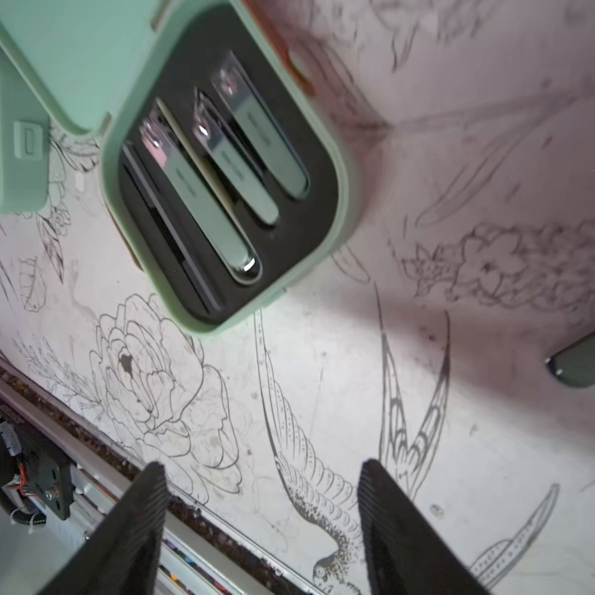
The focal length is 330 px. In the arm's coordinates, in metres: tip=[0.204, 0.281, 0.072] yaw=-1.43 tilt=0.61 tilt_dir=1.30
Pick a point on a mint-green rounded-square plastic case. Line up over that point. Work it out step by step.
Mint-green rounded-square plastic case: at (89, 50)
Spot straight below the gripper: (341, 387)
Gap right in the image ~ -0.129 m
Gap up in the image ~ 0.139 m
Image right, in the arm's axes = (cos(yaw), sin(yaw)) = (cos(-1.43), sin(-1.43)) = (0.140, -0.990)
Image up, in the arm's axes = (-sin(yaw), cos(yaw)) = (0.990, 0.140)
Move = gap right * image right + gap up * image up = -0.129 * (0.140, -0.990) + 0.139 * (0.990, 0.140) = (0.120, 0.147) m
Goal = tip + move = (0.204, 0.281) + (0.120, 0.147) = (0.324, 0.428) m
Length of the move = sqrt(0.120**2 + 0.147**2) = 0.190 m
Lined up to begin with (within 0.02 m)? 0.190 >= 0.02, so no
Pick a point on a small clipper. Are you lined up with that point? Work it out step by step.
Small clipper: at (231, 81)
Spot straight below the gripper: (341, 387)
Gap right in the image ~ -0.043 m
Gap up in the image ~ 0.114 m
Image right, in the arm's axes = (cos(yaw), sin(yaw)) = (cos(-1.43), sin(-1.43)) = (0.140, -0.990)
Image up, in the arm's axes = (-sin(yaw), cos(yaw)) = (0.990, 0.140)
Move = gap right * image right + gap up * image up = -0.043 * (0.140, -0.990) + 0.114 * (0.990, 0.140) = (0.107, 0.059) m
Goal = tip + move = (0.204, 0.281) + (0.107, 0.059) = (0.311, 0.340) m
Length of the move = sqrt(0.107**2 + 0.059**2) = 0.122 m
Lined up (within 0.02 m)? 0.122 >= 0.02, so no
